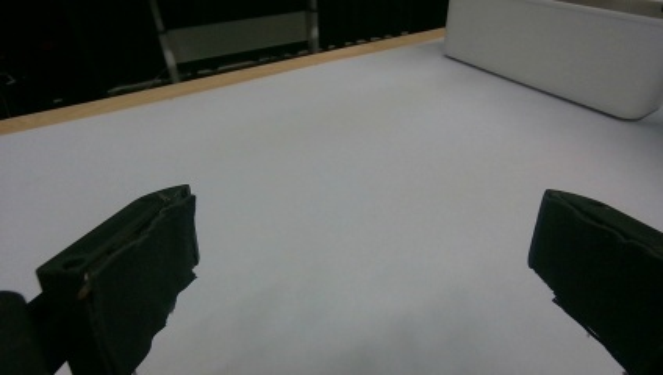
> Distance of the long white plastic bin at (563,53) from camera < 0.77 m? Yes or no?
Yes.
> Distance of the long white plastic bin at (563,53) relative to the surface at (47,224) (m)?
Close to 0.49 m.
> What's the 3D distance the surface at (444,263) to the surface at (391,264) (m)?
Roughly 0.03 m in a straight line.
